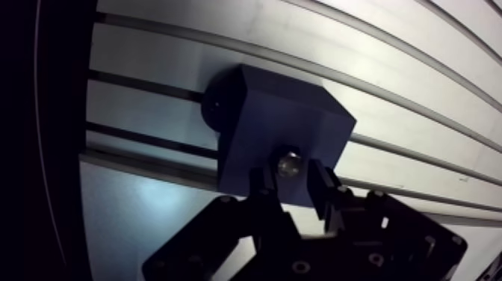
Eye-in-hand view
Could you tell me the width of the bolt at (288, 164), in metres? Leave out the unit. 0.015
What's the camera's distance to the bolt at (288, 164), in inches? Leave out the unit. 6.8
